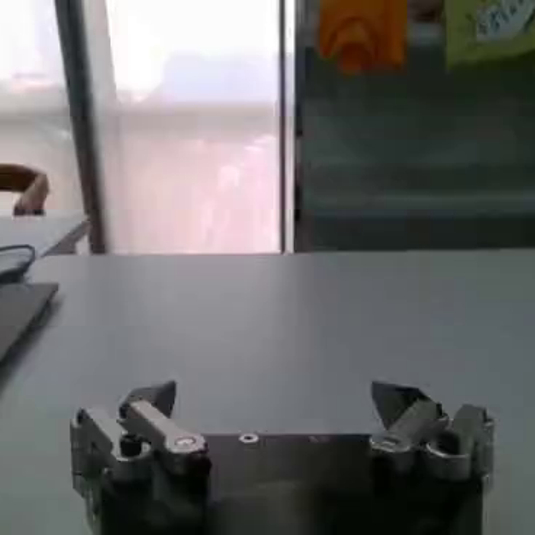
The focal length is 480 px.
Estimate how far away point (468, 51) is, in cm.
98.0
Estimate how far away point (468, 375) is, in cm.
33.5
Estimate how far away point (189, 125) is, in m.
1.629
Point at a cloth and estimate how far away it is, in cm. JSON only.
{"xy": [365, 25], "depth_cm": 96.9}
